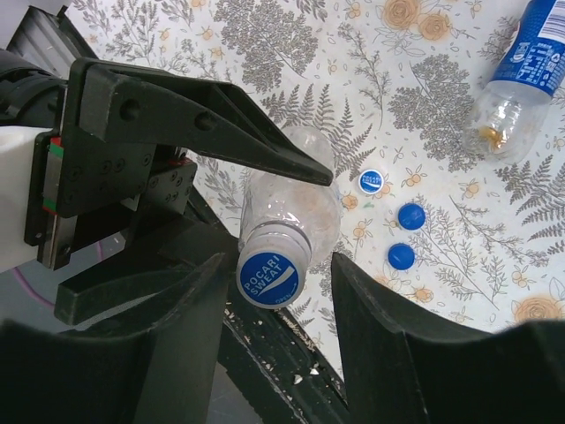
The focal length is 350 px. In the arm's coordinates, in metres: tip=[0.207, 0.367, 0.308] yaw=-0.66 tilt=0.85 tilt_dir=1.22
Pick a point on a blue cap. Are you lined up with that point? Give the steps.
Blue cap: at (401, 253)
Spot straight below the gripper: (279, 260)
Offset right in the picture ≈ 0.049 m
Offset up in the picture ≈ -0.042 m, after correcting for the viewing angle (in raw pixels, the point is above the landing spot)
Picture right, in the arm's axes = (cos(yaw), sin(yaw)) = (cos(-0.66), sin(-0.66)) = (0.790, -0.613)
Picture up, in the arm's axes = (-sin(yaw), cos(yaw)) = (0.613, 0.790)
Move = offset right · picture right + offset up · picture up = 0.049 · (0.790, -0.613) + (-0.042) · (0.613, 0.790) = (0.013, -0.063) m
Goal = tip + move = (0.207, 0.367) + (0.013, -0.063) = (0.220, 0.304) m
Length of the move = √(0.013² + (-0.063)²) = 0.064 m
Lined up (within 0.02 m)? 0.064 ≥ 0.02, so no
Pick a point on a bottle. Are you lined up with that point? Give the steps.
Bottle: at (291, 216)
Spot straight below the gripper: (279, 260)
Offset right in the picture ≈ -0.001 m
Offset up in the picture ≈ 0.017 m
Picture right, in the arm's axes = (cos(yaw), sin(yaw)) = (cos(-0.66), sin(-0.66)) = (0.790, -0.613)
Picture up, in the arm's axes = (-sin(yaw), cos(yaw)) = (0.613, 0.790)
Move = offset right · picture right + offset up · picture up = -0.001 · (0.790, -0.613) + 0.017 · (0.613, 0.790) = (0.010, 0.014) m
Goal = tip + move = (0.207, 0.367) + (0.010, 0.014) = (0.217, 0.381) m
Length of the move = √(0.010² + 0.014²) = 0.017 m
Lined up (within 0.02 m)? 0.017 < 0.02, so yes
